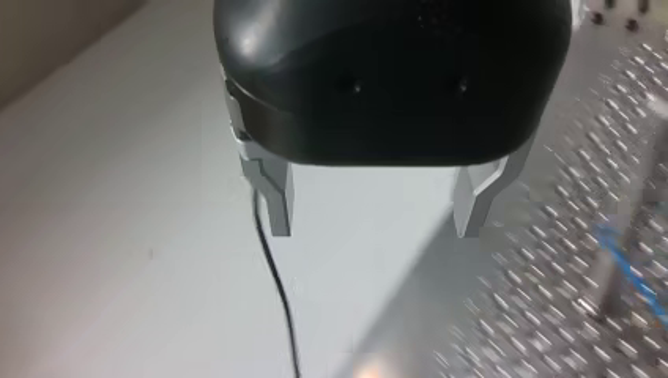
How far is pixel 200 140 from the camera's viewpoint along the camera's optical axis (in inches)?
61.53

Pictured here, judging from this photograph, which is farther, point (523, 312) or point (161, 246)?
point (161, 246)

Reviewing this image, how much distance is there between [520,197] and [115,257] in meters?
1.228

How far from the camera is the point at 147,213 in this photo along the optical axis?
4.608ft

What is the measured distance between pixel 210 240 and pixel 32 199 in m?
0.737

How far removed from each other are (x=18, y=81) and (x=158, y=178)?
1046 millimetres

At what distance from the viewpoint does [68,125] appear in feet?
5.878

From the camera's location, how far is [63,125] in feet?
5.903

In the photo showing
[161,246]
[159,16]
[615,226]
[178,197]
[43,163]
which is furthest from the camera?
[159,16]

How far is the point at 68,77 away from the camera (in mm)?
2005

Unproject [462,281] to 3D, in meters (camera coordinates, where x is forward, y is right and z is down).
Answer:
(0.323, 0.083, 0.052)

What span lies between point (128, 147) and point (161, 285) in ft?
2.077

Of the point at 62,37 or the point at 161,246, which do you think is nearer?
the point at 161,246

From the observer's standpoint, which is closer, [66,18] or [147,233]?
[147,233]

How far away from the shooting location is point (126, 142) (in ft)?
5.391

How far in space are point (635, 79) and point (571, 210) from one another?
14.9 centimetres

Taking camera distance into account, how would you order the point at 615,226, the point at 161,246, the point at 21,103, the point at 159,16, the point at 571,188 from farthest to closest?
the point at 159,16
the point at 21,103
the point at 161,246
the point at 571,188
the point at 615,226

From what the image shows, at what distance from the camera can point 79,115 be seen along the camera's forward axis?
181.3cm

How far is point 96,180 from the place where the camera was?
1.555 meters

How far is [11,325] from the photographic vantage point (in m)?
1.242

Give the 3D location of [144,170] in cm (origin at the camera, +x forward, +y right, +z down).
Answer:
(153.1, -62.2, -10.5)

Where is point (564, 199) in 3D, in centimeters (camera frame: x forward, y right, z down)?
(34.4, 16.1, -0.3)

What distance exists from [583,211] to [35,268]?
146.9 cm
